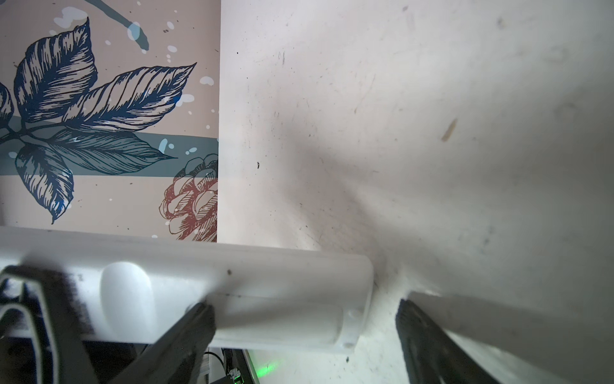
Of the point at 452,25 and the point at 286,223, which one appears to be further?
the point at 286,223

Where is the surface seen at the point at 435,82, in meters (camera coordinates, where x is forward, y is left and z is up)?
(0.084, -0.050, 0.039)

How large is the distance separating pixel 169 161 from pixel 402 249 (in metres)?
0.50

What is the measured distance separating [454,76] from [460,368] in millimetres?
88

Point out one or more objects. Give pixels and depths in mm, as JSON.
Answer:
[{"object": "remote control", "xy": [272, 299], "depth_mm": 96}]

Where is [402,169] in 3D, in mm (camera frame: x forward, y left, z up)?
(97, -43, 8)

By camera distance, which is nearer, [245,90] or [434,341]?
[434,341]

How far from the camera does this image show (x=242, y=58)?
290 millimetres

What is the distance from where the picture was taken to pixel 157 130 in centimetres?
43.9

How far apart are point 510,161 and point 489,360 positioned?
62 mm

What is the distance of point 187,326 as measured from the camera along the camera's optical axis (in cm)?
7.6

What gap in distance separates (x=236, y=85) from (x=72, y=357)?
30.5 centimetres

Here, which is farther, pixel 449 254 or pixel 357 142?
pixel 357 142

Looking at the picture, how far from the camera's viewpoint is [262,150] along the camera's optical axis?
0.778ft

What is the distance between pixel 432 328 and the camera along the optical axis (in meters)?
0.07

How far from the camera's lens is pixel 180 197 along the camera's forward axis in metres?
0.49

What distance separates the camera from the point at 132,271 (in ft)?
0.31

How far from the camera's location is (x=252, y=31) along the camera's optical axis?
0.26m
